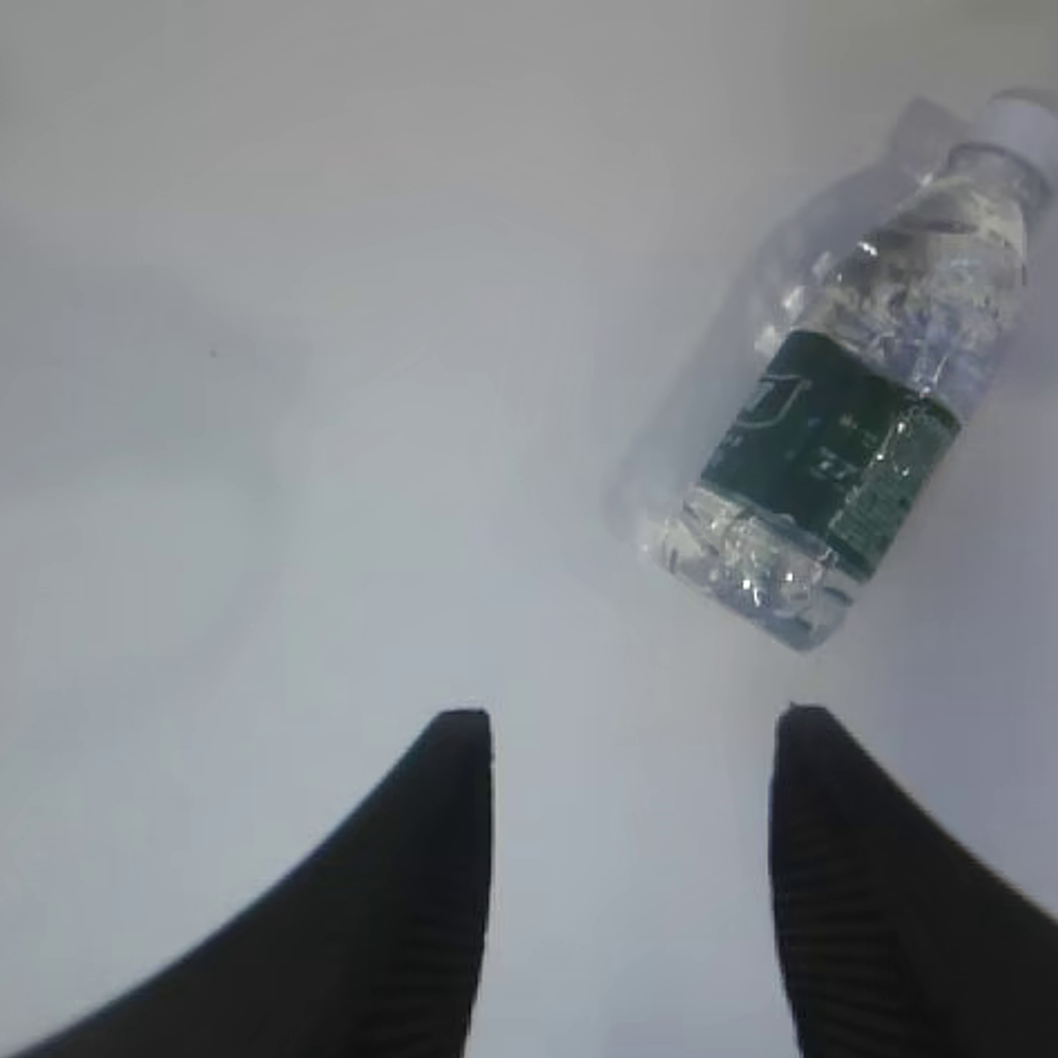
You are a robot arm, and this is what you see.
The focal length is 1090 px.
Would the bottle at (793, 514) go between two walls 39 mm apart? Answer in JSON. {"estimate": false}
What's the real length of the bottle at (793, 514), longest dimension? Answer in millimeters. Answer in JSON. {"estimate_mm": 183}
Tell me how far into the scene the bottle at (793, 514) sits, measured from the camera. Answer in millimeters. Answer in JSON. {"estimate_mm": 310}
